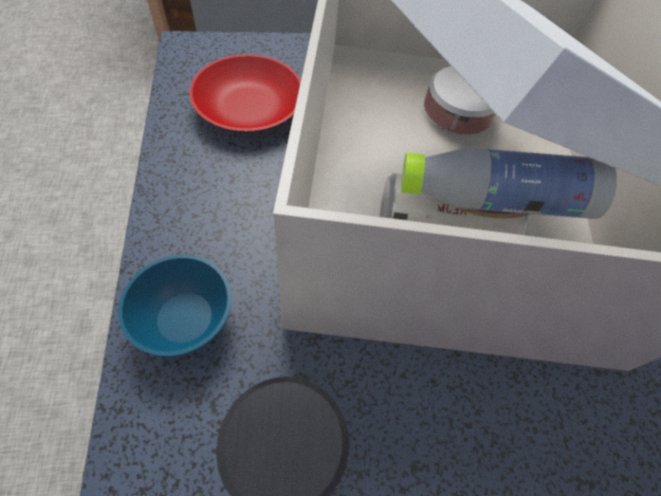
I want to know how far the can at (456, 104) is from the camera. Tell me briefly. Estimated at 47.6 centimetres.
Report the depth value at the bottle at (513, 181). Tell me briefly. About 29.8 centimetres from the camera.
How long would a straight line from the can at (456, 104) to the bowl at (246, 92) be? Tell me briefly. Close to 24.2 centimetres.
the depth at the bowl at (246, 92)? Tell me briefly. Somewhere near 51.2 centimetres.
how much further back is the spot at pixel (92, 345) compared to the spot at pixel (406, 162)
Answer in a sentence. It's 86.5 centimetres farther away.
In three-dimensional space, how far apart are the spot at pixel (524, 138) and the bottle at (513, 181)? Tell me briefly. Close to 24.5 centimetres.
